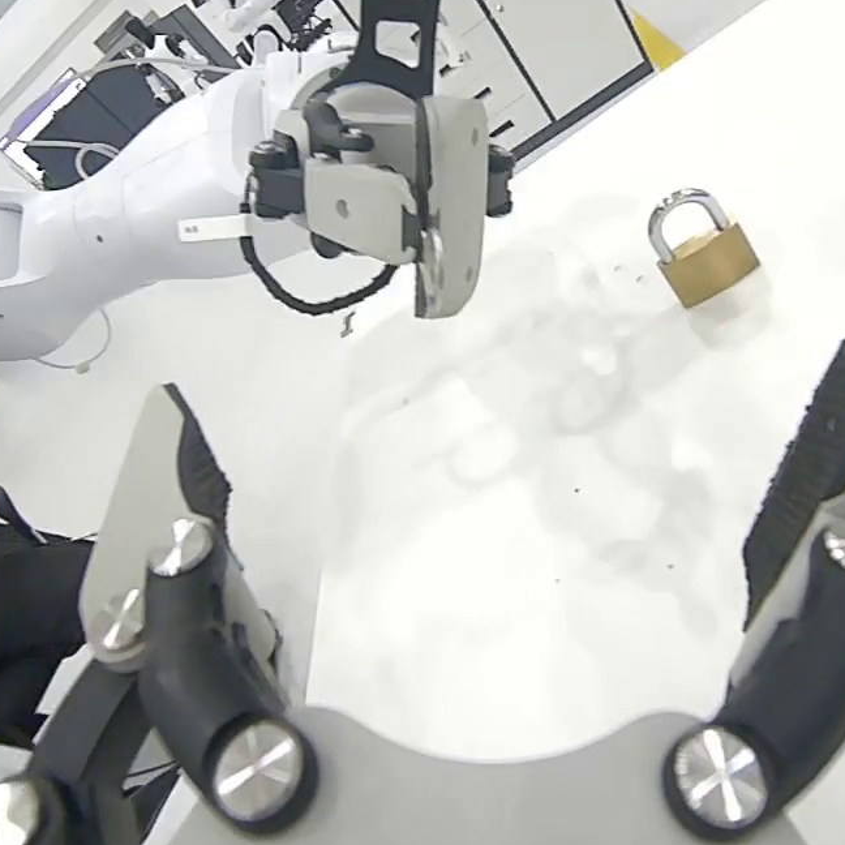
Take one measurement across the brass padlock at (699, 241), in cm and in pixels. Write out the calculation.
Real size ≈ 4.3 cm
Edge pixels: (659, 266), (733, 221)
Size in the image = √((733 − 659)² + (266 − 221)²) = 87 px
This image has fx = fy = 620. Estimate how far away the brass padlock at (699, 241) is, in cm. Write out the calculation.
Depth = focal length × real size / size in the image = 620 × 4.3 / 87 = 30.6 cm
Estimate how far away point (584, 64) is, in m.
1.93
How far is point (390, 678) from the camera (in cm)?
30.6
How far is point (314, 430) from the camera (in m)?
2.09
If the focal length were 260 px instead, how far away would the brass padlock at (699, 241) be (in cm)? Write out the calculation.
Depth = focal length × real size / size in the image = 260 × 4.3 / 87 = 12.9 cm
